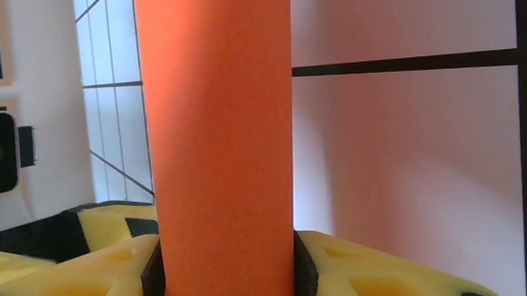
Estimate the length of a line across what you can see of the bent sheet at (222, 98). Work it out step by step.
True span ~ 2.6 cm
Edges: (145, 100), (291, 97)
Span in the image = sqrt((291 - 145)**2 + (100 - 97)**2) = 146 px
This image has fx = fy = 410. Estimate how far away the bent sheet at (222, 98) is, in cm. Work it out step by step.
Depth = focal length * true span / span in the image = 410 * 2.6 / 146 = 7.3 cm
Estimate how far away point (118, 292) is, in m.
0.065
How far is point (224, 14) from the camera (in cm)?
6.6
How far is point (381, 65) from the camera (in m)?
0.130
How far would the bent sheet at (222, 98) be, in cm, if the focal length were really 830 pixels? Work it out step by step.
Depth = focal length * true span / span in the image = 830 * 2.6 / 146 = 14.8 cm
